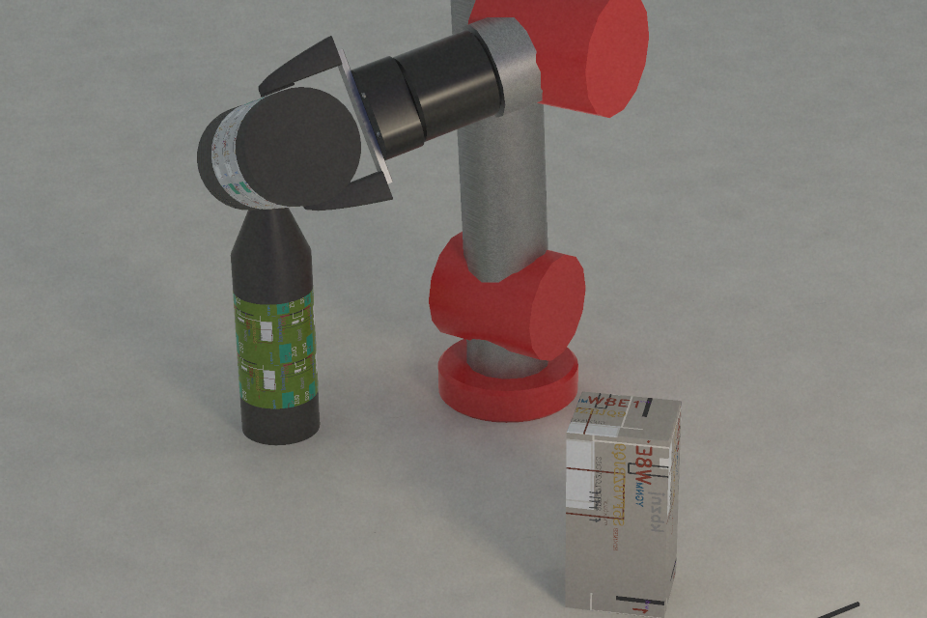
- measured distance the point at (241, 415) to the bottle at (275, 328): 0.12 m
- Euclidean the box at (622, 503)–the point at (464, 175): 0.42 m
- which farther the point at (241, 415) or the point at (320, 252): The point at (320, 252)
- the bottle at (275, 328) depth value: 2.04 m
